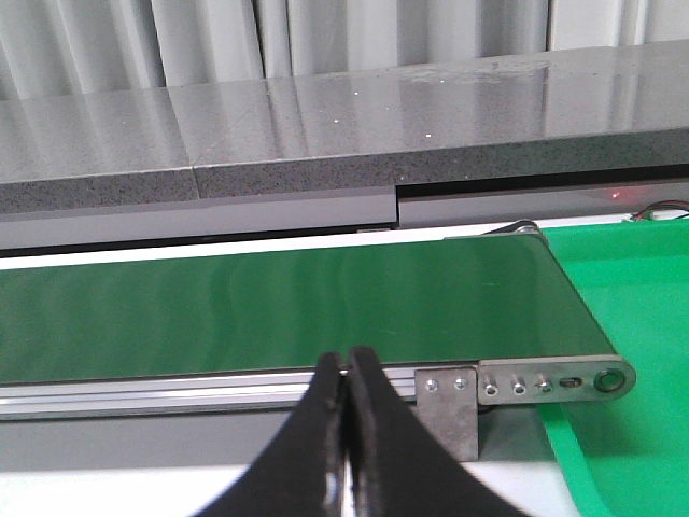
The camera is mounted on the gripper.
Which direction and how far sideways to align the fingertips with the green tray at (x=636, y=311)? right 23.4 centimetres
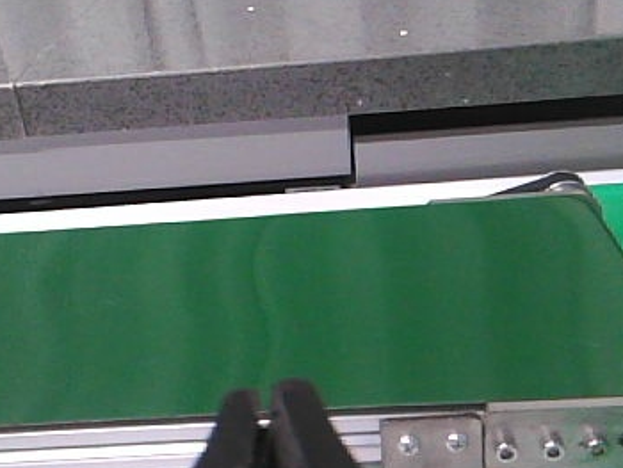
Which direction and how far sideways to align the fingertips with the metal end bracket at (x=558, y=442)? right 9.3 centimetres
